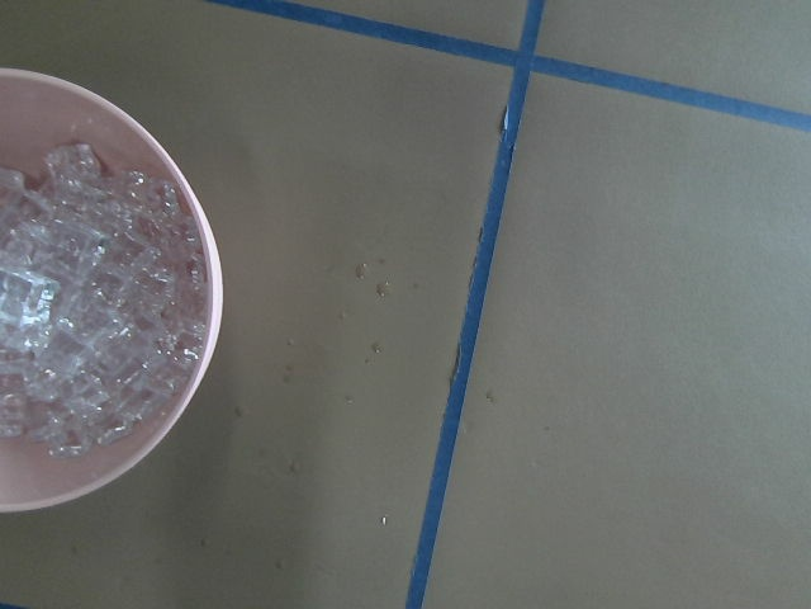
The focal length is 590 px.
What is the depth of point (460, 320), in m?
0.37
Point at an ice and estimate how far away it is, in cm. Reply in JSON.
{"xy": [105, 275], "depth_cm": 31.7}
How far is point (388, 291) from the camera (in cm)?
36.5
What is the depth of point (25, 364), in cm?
31.4
